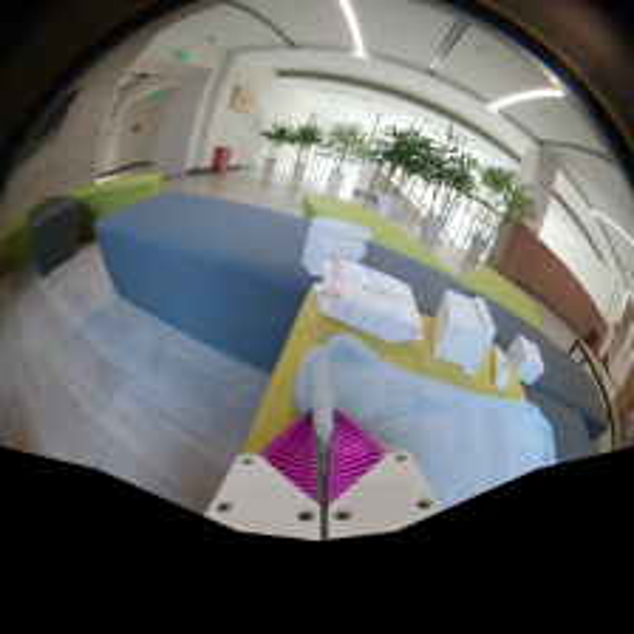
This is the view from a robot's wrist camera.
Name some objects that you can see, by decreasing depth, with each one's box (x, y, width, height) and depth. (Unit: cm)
potted green plant: [260, 122, 32, 53], 506.6 cm
potted green plant: [289, 125, 34, 62], 501.2 cm
potted green plant: [323, 125, 42, 67], 482.6 cm
red fire extinguisher box: [212, 147, 20, 26], 403.9 cm
potted green plant: [371, 127, 59, 91], 304.2 cm
potted green plant: [422, 127, 56, 114], 298.9 cm
potted green plant: [467, 167, 65, 93], 291.6 cm
green upholstered bench: [303, 195, 153, 85], 103.9 cm
green upholstered bench: [461, 266, 80, 62], 102.2 cm
white tissue pack: [314, 258, 111, 84], 30.9 cm
white box: [433, 292, 62, 82], 28.0 cm

